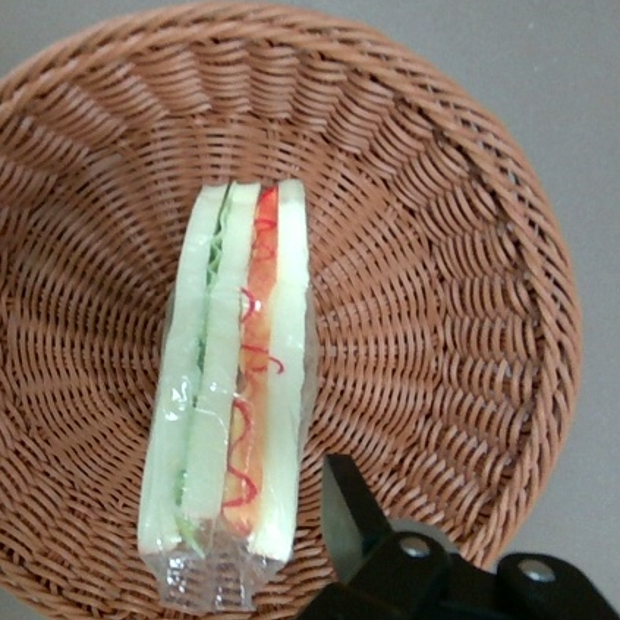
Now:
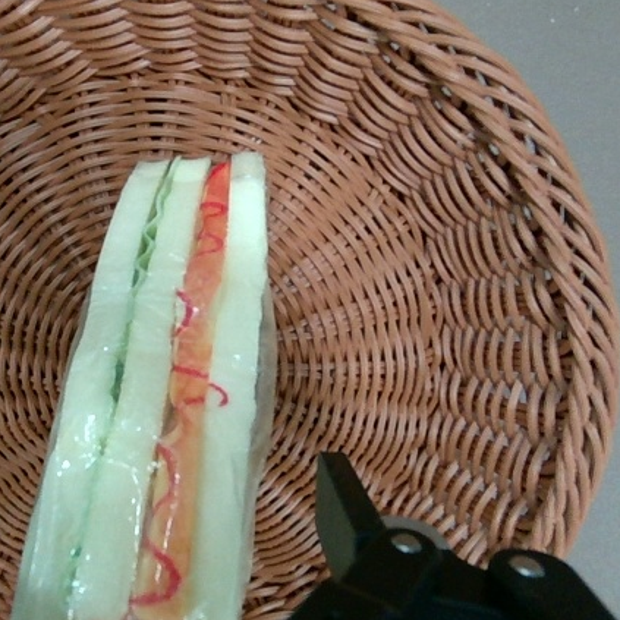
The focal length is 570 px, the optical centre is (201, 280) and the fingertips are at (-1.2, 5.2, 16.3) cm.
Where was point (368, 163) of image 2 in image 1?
[385, 185]
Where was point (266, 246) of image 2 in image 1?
[307, 255]
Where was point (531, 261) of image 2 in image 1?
[513, 265]
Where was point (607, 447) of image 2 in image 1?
[571, 410]
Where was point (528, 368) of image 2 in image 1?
[511, 349]
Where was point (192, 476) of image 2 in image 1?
[262, 421]
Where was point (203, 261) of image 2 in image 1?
[260, 266]
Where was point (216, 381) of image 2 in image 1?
[274, 356]
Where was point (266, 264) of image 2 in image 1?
[307, 268]
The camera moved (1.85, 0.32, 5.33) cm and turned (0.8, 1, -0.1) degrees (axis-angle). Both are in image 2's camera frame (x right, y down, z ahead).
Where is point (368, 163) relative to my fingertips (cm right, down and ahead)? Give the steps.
In image 1: (385, 185)
Lens distortion: small
With the camera's turn undone = (385, 185) rotated by (-0.8, -1, 0.1) degrees = (374, 194)
Disparity in y = 194 − 163 = 31 px
Pixels from centre = 194 − 280 = -86 px
Depth = (focal length × move down − pixels from centre × move ahead) ÷ disparity = (570 × 0.32 − (-86) × 5.33) ÷ 31 = (182.4 − (-458.38)) ÷ 31 = 640.78 ÷ 31 = 20.7 cm
Right of the camera = (x − centre x) × depth ÷ focal length = (368 − 201) × 20.7 ÷ 570 = 6.1 cm
Down from the camera = (y − centre y) × depth ÷ focal length = (163 − 280) × 20.7 ÷ 570 = -4.2 cm
From the fingertips = (right, down, depth) − fingertips = (6.1, -4.2, 20.7) − (-1.2, 5.2, 16.3) = (7.3, -9.4, 4.4) cm
Is that point where the fingertips would close? no
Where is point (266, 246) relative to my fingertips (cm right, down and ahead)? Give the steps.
In image 1: (307, 255)
Lens distortion: small
With the camera's turn undone = (307, 255) rotated by (-0.8, -1, 0.1) degrees = (297, 263)
Disparity in x = 297 − 266 = 31 px
Pixels from centre = 297 − 201 = 96 px
Depth = (focal length × move right − pixels from centre × move ahead) ÷ disparity = (570 × 1.85 − 96 × 5.33) ÷ 31 = (1054.5 − 511.68) ÷ 31 = 542.82 ÷ 31 = 17.5 cm
Right of the camera = (x − centre x) × depth ÷ focal length = (266 − 201) × 17.5 ÷ 570 = 2.0 cm
Down from the camera = (y − centre y) × depth ÷ focal length = (246 − 280) × 17.5 ÷ 570 = -1.0 cm
From the fingertips = (right, down, depth) − fingertips = (2.0, -1.0, 17.5) − (-1.2, 5.2, 16.3) = (3.2, -6.2, 1.2) cm
Is that point where the fingertips would close? no
